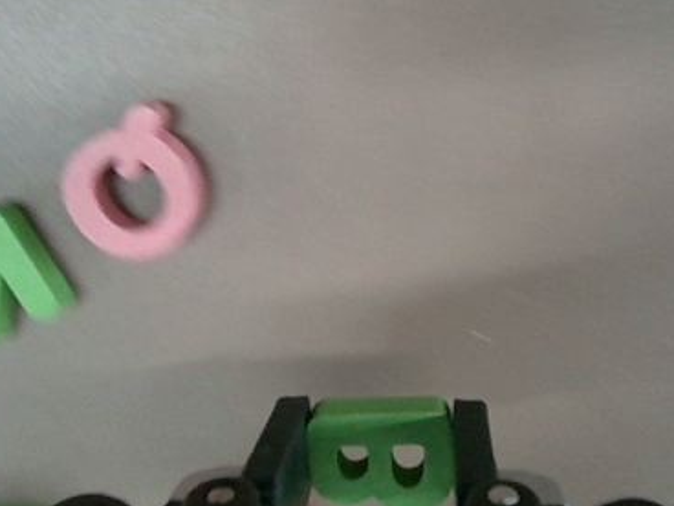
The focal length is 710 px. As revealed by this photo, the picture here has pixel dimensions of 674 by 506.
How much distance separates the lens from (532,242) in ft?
0.596

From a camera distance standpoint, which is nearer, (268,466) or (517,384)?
(268,466)

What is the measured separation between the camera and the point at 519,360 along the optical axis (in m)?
0.193

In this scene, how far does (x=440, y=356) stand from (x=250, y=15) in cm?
10.2

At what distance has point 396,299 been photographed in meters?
0.191

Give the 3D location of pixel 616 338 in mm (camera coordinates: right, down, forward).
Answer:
(76, 23, 188)

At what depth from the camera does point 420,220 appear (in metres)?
0.183

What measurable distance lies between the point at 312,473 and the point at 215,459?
0.067 meters

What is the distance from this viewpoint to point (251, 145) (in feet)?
0.596

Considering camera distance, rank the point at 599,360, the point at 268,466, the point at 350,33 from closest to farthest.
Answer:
the point at 268,466 < the point at 350,33 < the point at 599,360

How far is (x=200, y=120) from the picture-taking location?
0.181 metres

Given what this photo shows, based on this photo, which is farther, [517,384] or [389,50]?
[517,384]

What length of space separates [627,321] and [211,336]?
11.3 centimetres

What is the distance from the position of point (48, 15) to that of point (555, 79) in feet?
0.408

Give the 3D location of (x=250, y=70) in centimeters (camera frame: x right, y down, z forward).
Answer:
(-2.1, -4.5, 17.5)

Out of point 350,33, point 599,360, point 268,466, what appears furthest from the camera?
point 599,360

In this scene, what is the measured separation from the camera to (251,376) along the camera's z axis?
203 millimetres

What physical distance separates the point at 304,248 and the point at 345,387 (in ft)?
0.137

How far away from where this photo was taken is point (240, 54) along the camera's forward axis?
17.4 cm

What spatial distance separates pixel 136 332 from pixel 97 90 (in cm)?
6.6

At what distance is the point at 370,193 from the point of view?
182mm

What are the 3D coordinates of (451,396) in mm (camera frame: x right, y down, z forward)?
(32, 40, 199)

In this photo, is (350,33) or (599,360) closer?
(350,33)
